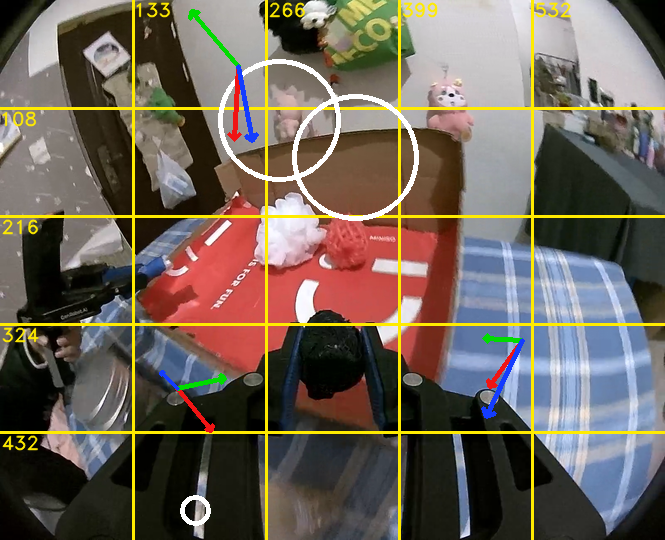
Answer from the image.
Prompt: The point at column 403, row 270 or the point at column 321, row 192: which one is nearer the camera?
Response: the point at column 403, row 270

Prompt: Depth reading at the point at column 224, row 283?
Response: roughly 349 millimeters

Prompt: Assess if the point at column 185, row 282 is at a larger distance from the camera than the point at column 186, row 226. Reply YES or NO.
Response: NO

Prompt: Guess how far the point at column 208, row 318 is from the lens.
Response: roughly 298 millimeters

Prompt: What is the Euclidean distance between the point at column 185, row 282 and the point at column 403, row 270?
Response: roughly 302 millimeters

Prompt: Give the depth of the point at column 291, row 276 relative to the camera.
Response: roughly 322 millimeters

